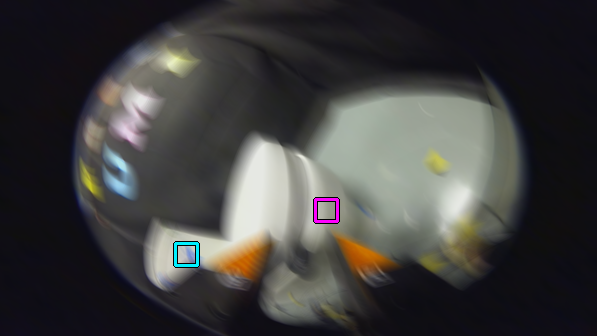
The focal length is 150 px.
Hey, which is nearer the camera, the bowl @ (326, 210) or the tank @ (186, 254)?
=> the bowl
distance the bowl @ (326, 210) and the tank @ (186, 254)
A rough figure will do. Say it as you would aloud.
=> forty-seven centimetres
